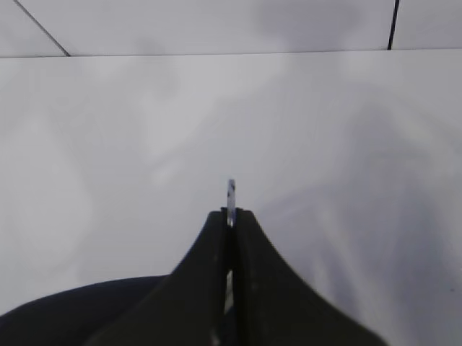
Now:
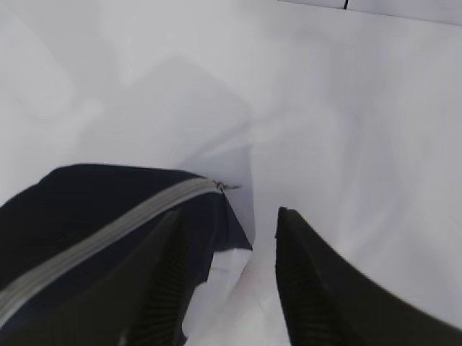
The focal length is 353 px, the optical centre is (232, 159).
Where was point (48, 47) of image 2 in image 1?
[35, 140]
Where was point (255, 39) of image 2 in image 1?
[280, 99]
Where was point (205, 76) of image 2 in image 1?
[221, 151]
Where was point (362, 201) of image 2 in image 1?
out of view
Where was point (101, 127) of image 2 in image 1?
[92, 231]
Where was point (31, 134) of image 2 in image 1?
[6, 249]
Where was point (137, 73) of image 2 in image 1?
[137, 158]
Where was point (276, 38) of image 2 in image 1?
[306, 95]
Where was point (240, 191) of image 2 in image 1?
hidden
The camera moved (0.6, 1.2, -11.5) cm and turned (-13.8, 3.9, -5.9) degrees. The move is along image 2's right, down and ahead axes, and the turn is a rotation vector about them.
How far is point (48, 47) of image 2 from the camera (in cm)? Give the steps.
In image 1: (35, 140)
Lens distortion: small
Without the rotation = (35, 140) rotated by (13.8, -3.9, 5.9) degrees = (-1, 25)
Disparity in x = -1 - 48 = -49 px
Pixels from centre = -1 - 232 = -233 px
Depth = (focal length · move right - pixels from centre · move ahead) / disparity = (353 · 0.6 - (-233) · (-11.5)) / (-49) = (211.8 - 2679.5) / (-49) = -2467.7 / (-49) = 50.4 cm
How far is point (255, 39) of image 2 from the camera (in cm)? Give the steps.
In image 1: (280, 99)
Lens distortion: small
Without the rotation = (280, 99) rotated by (13.8, -3.9, 5.9) degrees = (269, 11)
Disparity in y = 11 - 39 = -28 px
Pixels from centre = 11 - 159 = -148 px
Depth = (focal length · move down - pixels from centre · move ahead) / disparity = (353 · 1.2 - (-148) · (-11.5)) / (-28) = (423.6 - 1702) / (-28) = -1278.4 / (-28) = 45.7 cm
